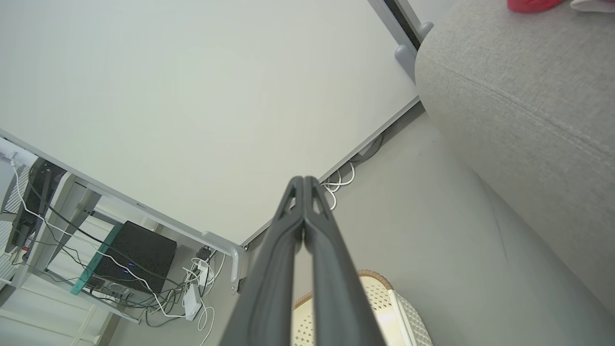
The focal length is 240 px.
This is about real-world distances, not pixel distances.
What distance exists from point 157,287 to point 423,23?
87.43 inches

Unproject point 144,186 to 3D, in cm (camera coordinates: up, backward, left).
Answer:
(-5.4, -81.0, 55.9)

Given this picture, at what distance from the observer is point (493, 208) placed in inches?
18.62

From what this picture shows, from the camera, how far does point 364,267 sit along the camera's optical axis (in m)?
0.62

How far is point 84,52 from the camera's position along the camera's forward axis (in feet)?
1.84

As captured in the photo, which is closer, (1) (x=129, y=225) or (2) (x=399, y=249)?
(2) (x=399, y=249)

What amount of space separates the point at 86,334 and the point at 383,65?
337.3cm

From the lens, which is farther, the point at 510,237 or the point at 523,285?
the point at 510,237

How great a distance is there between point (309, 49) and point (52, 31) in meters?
0.63

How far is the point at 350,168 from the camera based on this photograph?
2.920 feet

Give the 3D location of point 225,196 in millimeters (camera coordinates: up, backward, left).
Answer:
(-95, -872, 295)

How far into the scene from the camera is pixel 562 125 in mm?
167

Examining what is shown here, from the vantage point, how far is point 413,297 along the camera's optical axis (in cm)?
49.2

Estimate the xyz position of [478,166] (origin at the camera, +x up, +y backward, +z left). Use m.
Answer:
(0.008, -0.339, -0.256)

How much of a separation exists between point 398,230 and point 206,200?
668mm

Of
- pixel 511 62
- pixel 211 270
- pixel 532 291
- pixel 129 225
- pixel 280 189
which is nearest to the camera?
pixel 511 62

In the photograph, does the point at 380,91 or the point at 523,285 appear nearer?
the point at 523,285

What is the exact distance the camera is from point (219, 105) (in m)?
0.68

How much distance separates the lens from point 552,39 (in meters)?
0.19

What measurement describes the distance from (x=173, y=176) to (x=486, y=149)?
33.51 inches

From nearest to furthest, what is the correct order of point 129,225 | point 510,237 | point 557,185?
point 557,185
point 510,237
point 129,225

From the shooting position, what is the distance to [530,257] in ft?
1.27

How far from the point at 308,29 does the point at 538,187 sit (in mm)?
574
